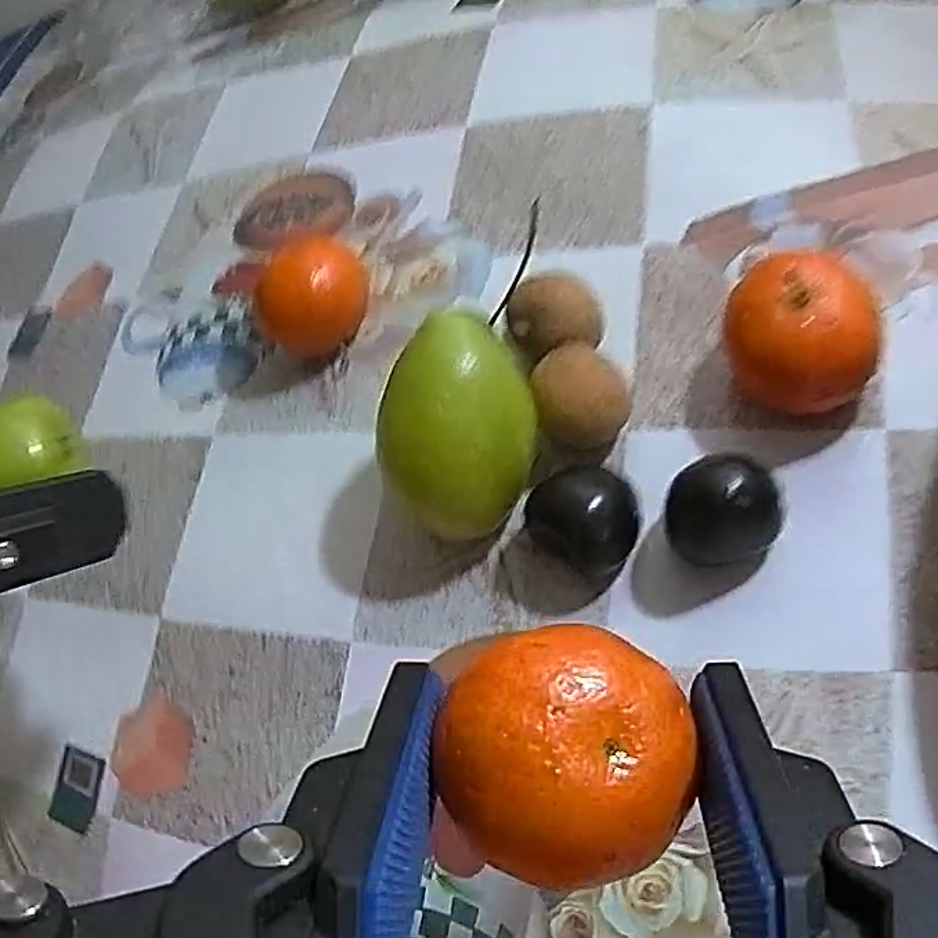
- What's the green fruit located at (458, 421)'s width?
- It measures about 37 millimeters.
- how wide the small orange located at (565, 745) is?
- roughly 35 millimeters
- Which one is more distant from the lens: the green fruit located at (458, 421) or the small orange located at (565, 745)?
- The green fruit lies farther out.
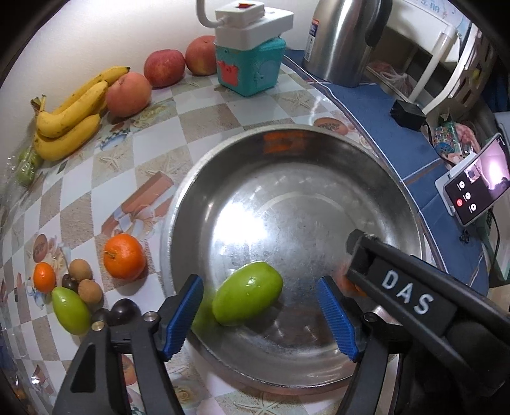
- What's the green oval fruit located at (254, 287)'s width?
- It measures about 33 millimeters.
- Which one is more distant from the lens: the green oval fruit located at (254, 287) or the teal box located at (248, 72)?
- The teal box lies farther out.
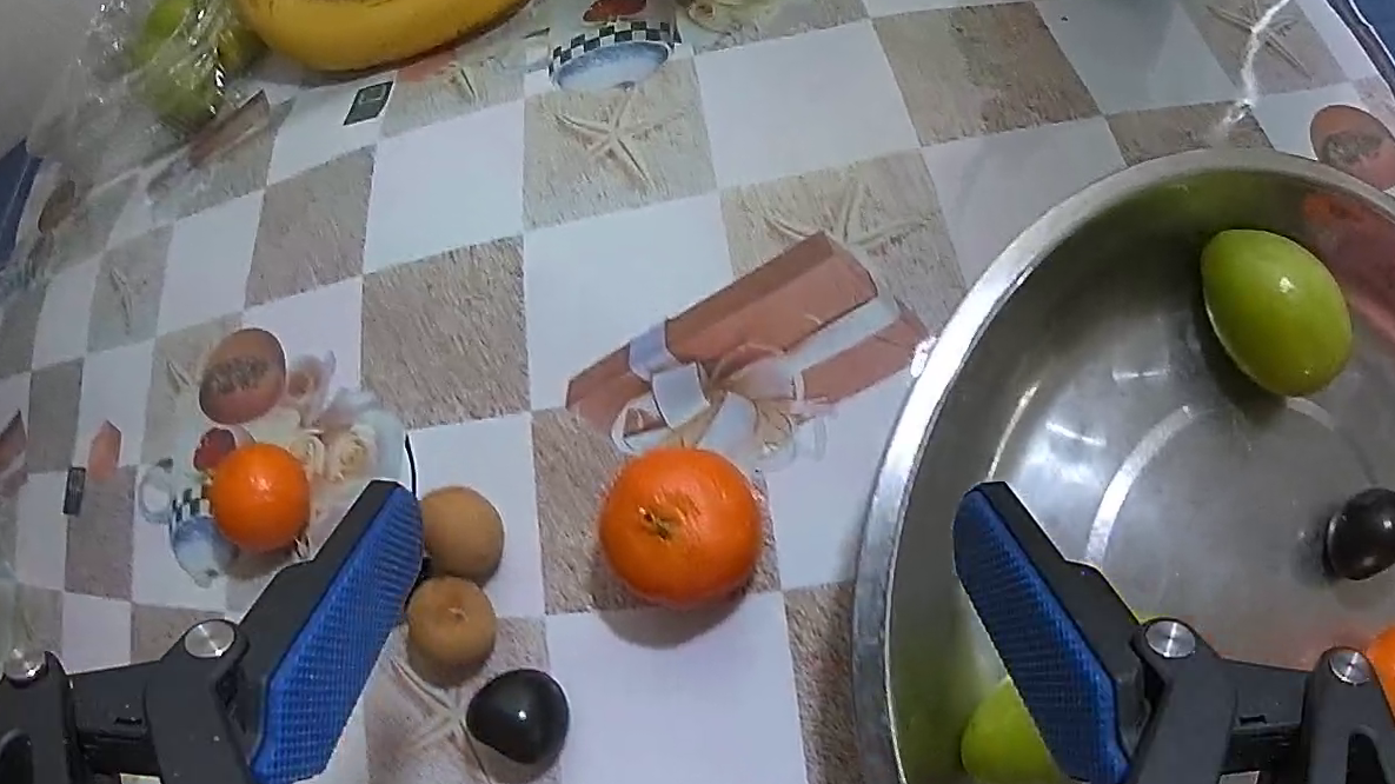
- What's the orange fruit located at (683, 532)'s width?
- It measures about 38 millimeters.
